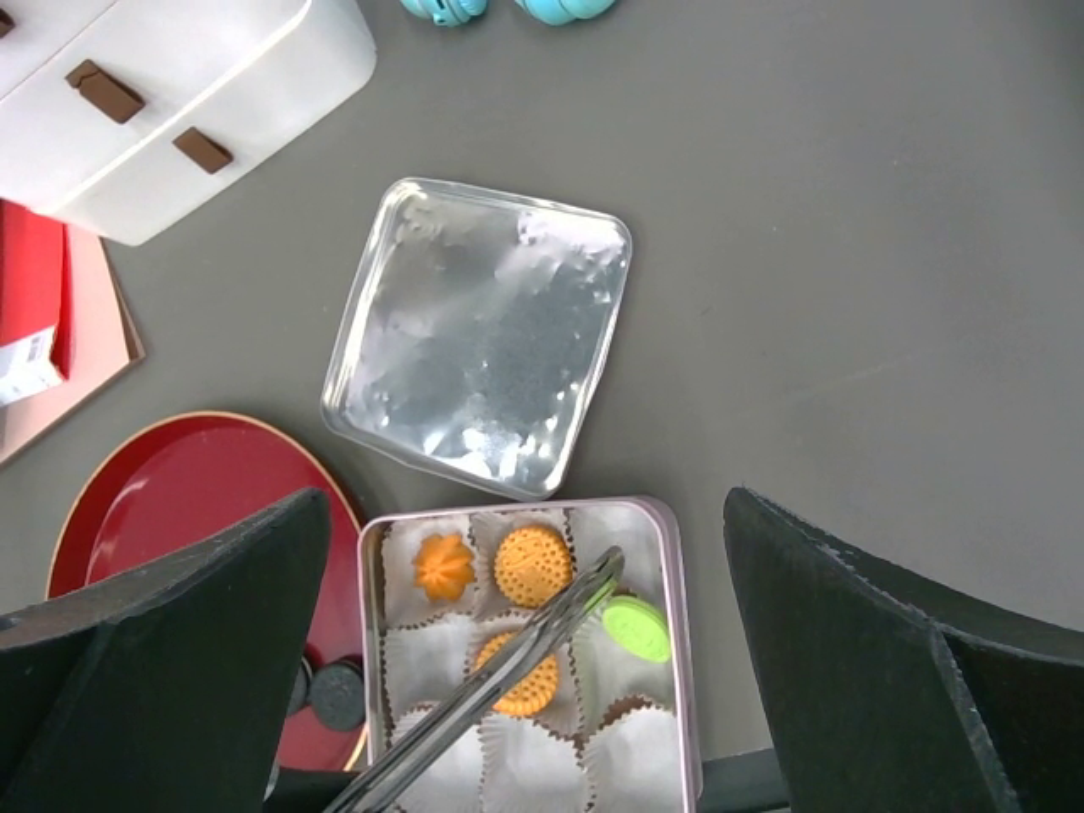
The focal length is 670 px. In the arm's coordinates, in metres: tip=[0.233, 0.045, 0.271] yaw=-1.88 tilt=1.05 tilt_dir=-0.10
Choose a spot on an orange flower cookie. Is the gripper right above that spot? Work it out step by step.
Orange flower cookie: at (442, 566)
Spot straight below the gripper: (678, 507)
Offset right in the picture ≈ -0.145 m
Offset up in the picture ≈ -0.038 m
Picture right, in the arm's axes = (cos(yaw), sin(yaw)) = (cos(-1.88), sin(-1.88)) = (-0.304, -0.953)
Picture up, in the arm's axes = (-sin(yaw), cos(yaw)) = (0.953, -0.304)
Move = offset right × picture right + offset up × picture up = -0.145 × (-0.304, -0.953) + (-0.038) × (0.953, -0.304) = (0.008, 0.150) m
Target = tip + move = (0.233, 0.045) + (0.008, 0.150) = (0.241, 0.195) m
Distance to move = √(0.008² + 0.150²) = 0.150 m
Lined up (within 0.02 m)? 0.150 ≥ 0.02, so no
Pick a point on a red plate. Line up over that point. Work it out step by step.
Red plate: at (227, 464)
Spot straight below the gripper: (678, 507)
Offset right in the picture ≈ -0.332 m
Offset up in the picture ≈ 0.028 m
Picture right, in the arm's axes = (cos(yaw), sin(yaw)) = (cos(-1.88), sin(-1.88)) = (-0.304, -0.953)
Picture up, in the arm's axes = (-sin(yaw), cos(yaw)) = (0.953, -0.304)
Move = offset right × picture right + offset up × picture up = -0.332 × (-0.304, -0.953) + 0.028 × (0.953, -0.304) = (0.128, 0.308) m
Target = tip + move = (0.233, 0.045) + (0.128, 0.308) = (0.361, 0.353) m
Distance to move = √(0.128² + 0.308²) = 0.334 m
Lined up already (within 0.02 m)? 0.334 ≥ 0.02, so no
